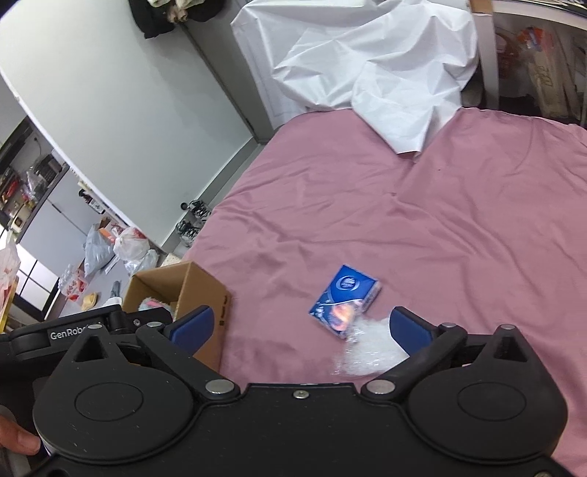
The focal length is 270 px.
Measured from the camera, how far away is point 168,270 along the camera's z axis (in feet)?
1.213

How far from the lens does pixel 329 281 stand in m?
0.340

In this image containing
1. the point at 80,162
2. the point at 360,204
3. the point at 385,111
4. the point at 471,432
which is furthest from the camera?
the point at 80,162

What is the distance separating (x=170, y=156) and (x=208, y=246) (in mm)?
1088

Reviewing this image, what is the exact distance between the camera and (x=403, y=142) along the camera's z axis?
0.404 metres

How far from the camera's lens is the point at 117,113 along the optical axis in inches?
40.47

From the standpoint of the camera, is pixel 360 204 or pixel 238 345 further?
pixel 360 204

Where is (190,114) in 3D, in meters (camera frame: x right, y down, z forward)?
(-0.621, -0.717, 1.345)

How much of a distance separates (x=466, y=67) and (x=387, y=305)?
1.809ft

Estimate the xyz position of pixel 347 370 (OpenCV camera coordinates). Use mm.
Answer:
(49, 134, 260)

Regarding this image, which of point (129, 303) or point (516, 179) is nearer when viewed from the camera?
point (516, 179)

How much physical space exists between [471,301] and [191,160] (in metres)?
1.527

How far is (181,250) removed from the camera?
1.399 metres

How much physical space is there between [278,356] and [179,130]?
141.4cm

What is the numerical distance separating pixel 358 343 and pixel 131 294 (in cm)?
36.5

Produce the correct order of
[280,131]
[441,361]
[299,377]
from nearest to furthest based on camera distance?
[441,361]
[299,377]
[280,131]

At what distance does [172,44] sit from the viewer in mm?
1100

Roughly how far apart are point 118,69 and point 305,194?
1294mm

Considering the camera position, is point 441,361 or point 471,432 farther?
point 441,361

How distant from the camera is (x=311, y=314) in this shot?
30.9 centimetres

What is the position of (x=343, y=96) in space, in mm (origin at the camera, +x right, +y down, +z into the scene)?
(100, -343, 581)

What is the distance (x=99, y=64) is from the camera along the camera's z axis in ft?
2.768

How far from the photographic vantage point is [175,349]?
0.071 m
